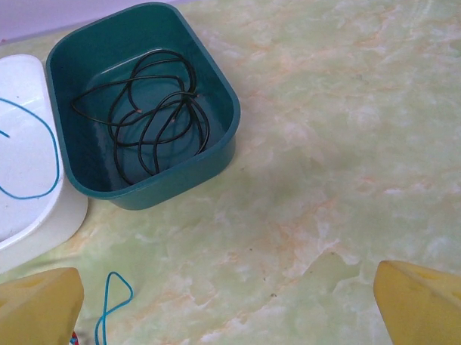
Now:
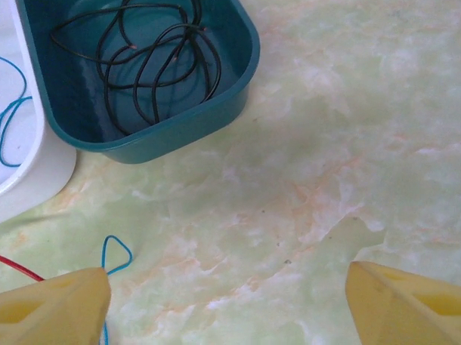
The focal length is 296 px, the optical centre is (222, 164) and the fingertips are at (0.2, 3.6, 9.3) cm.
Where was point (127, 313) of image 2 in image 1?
out of view
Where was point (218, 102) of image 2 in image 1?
[208, 153]
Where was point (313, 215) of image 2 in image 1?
[295, 251]
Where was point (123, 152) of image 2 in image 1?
[128, 200]
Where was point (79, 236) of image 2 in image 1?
[87, 276]
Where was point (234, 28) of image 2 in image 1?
[220, 94]
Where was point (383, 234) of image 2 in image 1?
[358, 267]
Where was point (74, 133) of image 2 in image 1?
[87, 183]
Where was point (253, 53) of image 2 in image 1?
[235, 111]
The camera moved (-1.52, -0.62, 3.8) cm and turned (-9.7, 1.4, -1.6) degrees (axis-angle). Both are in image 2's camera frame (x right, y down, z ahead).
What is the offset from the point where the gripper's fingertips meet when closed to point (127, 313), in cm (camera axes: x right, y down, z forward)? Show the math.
In image 1: out of view, so can't triangulate
Estimated depth ~ 22.1 cm
Right of the camera ~ -7.2 cm
Down from the camera ~ 11.3 cm
Offset = (right, down, depth) - fingertips = (-7.2, 11.3, 22.1) - (0.2, 3.6, 9.3) = (-7.4, 7.7, 12.8) cm
Between the fingers? no
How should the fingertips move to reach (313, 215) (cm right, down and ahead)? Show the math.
In image 1: (295, 251)
Lens distortion: small
Without the rotation = (295, 251) rotated by (9.7, -1.4, 1.6) degrees = (283, 200)
Shift in x = 283 - 313 = -30 px
Pixels from centre = 283 - 222 = 61 px
Depth = (focal length * move right - pixels from centre * move ahead) / shift = (296 * (-1.52) - 61 * 3.8) / (-30) = (-449.92 - 231.8) / (-30) = -681.72 / (-30) = 22.7 cm
Right of the camera = (x - centre x) * depth / focal length = (313 - 222) * 22.7 / 296 = 7.0 cm
Down from the camera = (y - centre y) * depth / focal length = (215 - 164) * 22.7 / 296 = 3.9 cm
Offset = (right, down, depth) - fingertips = (7.0, 3.9, 22.7) - (0.2, 3.6, 9.3) = (6.8, 0.3, 13.4) cm
Between the fingers? no
